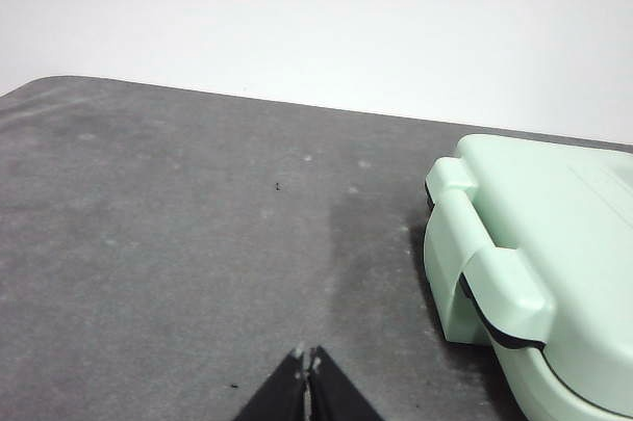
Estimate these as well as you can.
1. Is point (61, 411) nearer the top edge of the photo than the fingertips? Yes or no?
No.
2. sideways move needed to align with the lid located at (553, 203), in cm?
Right 15 cm.
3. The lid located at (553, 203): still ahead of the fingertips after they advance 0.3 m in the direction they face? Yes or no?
No.
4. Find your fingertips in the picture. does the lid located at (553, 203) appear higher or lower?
Higher.
